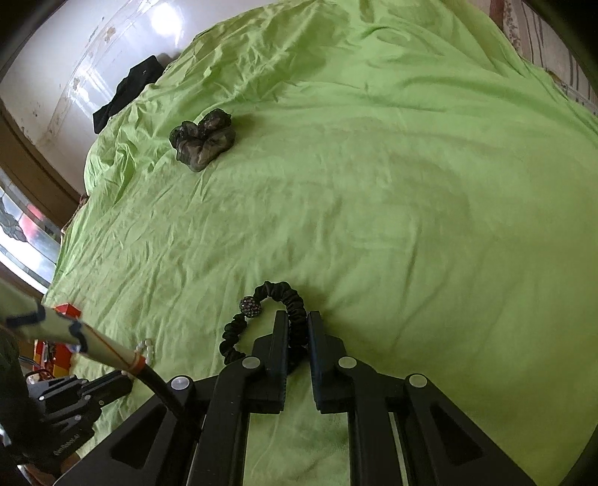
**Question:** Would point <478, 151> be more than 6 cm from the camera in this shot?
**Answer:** yes

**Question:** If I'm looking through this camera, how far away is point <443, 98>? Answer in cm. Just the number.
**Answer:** 14.2

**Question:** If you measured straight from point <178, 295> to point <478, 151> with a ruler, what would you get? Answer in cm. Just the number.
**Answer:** 26.4

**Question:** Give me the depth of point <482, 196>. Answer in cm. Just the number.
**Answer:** 10.4

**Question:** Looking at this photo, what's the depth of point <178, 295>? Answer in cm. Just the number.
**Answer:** 17.1

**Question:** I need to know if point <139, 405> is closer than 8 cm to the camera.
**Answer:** no

